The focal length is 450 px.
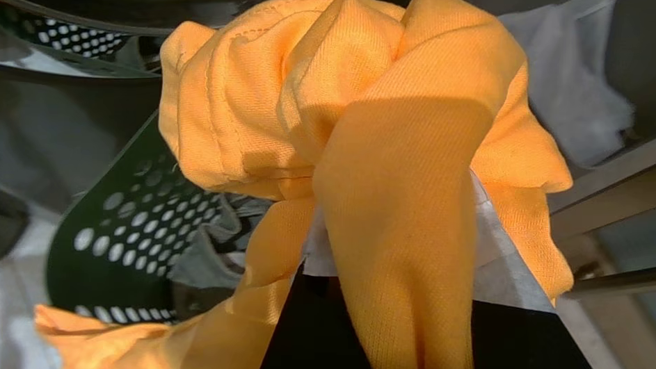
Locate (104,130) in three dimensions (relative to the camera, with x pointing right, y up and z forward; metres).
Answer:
(-0.214, 0.052, 0.445)

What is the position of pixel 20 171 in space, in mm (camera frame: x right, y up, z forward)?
(-302, 13, 461)

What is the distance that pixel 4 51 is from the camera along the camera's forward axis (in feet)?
1.044

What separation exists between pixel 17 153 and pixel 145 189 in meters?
0.127

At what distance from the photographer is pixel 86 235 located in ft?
1.300

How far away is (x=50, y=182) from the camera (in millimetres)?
500

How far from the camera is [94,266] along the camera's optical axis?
418 millimetres

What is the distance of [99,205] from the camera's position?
1.282ft

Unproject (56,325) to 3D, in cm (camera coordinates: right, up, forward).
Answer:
(-21.1, -11.0, 36.5)

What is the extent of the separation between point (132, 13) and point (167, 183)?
16.2 cm

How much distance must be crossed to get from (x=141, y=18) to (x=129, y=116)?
0.420 ft

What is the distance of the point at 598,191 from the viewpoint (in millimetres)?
552

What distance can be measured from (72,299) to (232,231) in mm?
194

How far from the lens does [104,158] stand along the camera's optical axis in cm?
49.4

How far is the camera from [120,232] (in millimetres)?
430

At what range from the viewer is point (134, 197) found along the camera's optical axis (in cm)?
41.5
